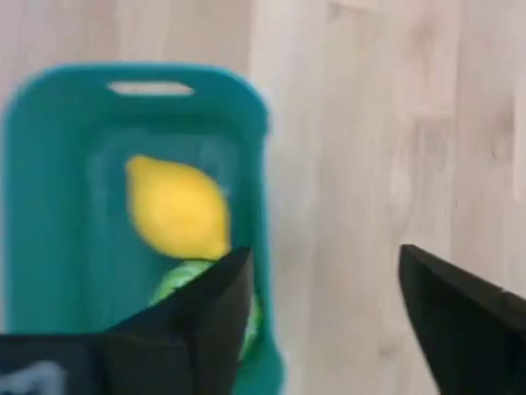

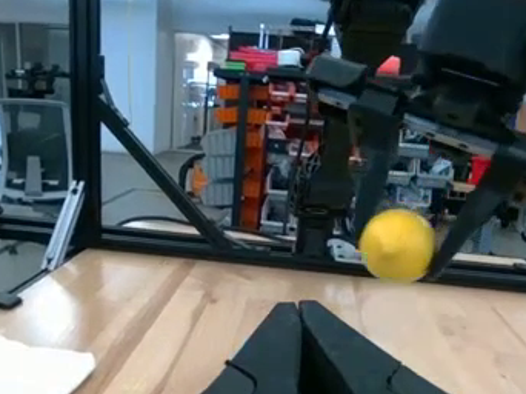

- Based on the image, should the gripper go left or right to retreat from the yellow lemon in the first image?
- Right.
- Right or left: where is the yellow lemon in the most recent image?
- Right.
